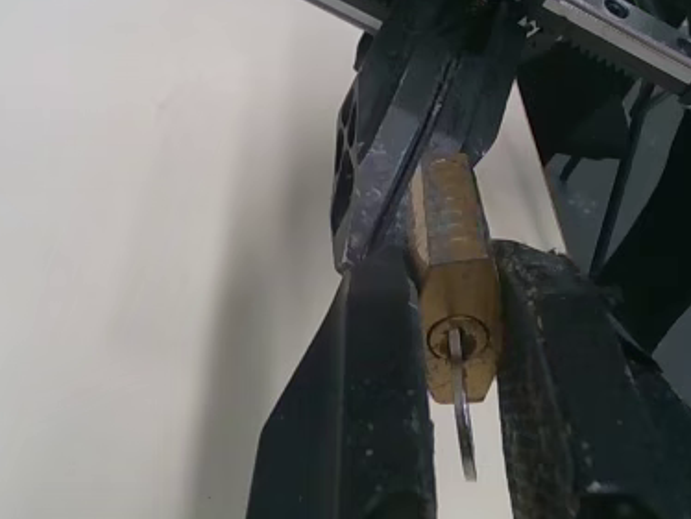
Relative to the camera, is the surface at (x=601, y=329) nearer than the surface at (x=497, y=21)?
yes

From the surface at (x=686, y=87), how far is the padlock at (x=453, y=274)?
109 mm

Along the viewing direction, how far away is the padlock at (x=453, y=274)?
83 mm

